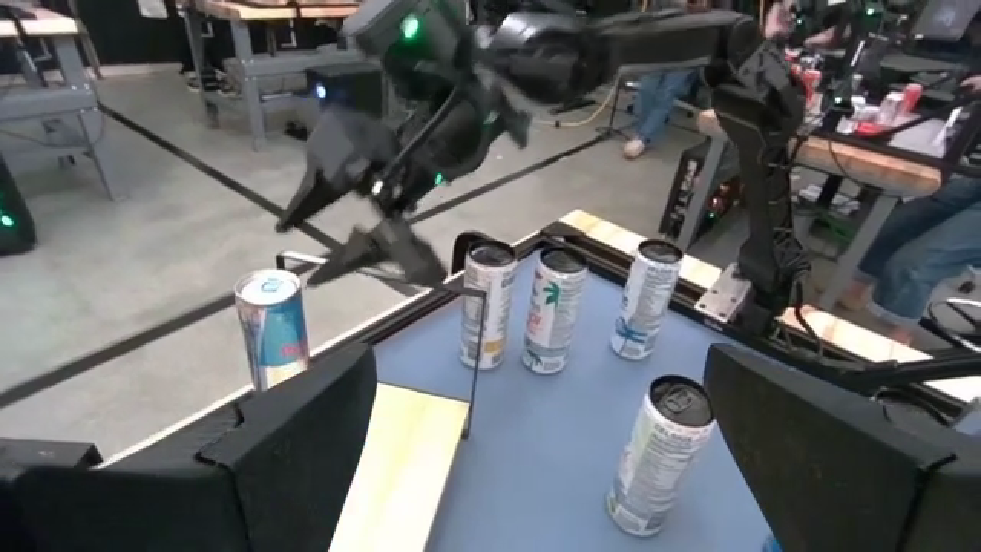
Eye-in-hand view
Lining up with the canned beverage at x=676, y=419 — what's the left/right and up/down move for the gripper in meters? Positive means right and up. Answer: (+0.127, -0.172)
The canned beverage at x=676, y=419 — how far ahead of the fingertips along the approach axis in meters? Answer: 0.223
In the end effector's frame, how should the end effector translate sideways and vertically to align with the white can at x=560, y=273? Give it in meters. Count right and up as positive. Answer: (+0.058, -0.119)
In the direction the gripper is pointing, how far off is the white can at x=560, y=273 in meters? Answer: 0.409
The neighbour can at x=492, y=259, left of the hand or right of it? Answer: left
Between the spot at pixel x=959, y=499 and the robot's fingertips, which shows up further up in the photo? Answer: the robot's fingertips
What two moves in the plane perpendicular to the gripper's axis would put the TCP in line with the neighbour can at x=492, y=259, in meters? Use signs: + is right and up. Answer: (-0.015, -0.109)
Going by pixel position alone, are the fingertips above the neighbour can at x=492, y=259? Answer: no
